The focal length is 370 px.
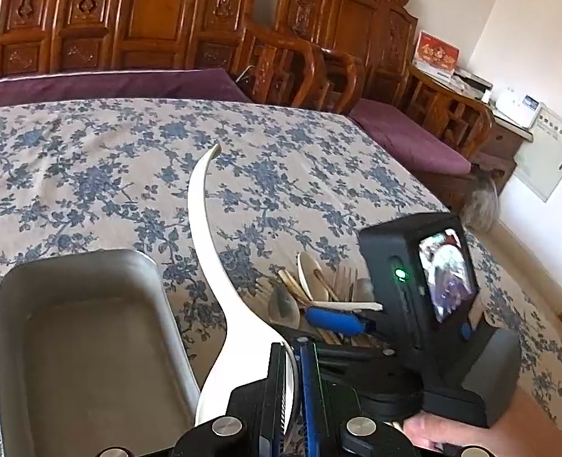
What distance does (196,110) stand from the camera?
642mm

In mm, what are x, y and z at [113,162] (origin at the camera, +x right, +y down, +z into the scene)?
(-219, -90, 441)

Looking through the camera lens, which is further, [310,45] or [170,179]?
[310,45]

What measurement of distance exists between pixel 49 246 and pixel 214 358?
19.6 cm

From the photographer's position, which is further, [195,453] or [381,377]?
[381,377]

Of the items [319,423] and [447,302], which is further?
[447,302]

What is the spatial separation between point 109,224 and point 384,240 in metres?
0.29

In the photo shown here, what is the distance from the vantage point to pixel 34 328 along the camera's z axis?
0.23 meters

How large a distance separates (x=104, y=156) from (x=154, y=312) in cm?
27.5

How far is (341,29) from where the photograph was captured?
1.37 meters

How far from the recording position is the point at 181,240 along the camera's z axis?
364 millimetres

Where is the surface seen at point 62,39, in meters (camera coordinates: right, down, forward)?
(-0.728, -0.652, 0.951)

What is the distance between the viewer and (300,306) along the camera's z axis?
1.099 feet

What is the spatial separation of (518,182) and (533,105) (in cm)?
42.7

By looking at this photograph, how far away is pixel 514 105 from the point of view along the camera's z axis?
155.9 centimetres

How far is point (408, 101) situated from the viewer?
5.189 ft

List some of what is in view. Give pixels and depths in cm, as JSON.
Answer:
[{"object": "white curved ladle", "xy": [216, 275], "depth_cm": 16.2}]

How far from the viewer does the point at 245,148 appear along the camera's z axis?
564mm
